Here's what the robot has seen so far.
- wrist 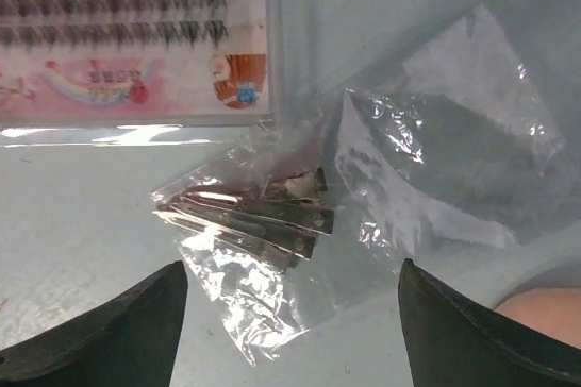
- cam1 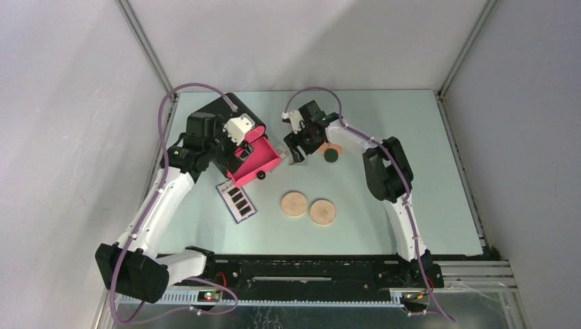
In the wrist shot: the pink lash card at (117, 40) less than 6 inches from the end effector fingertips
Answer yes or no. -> yes
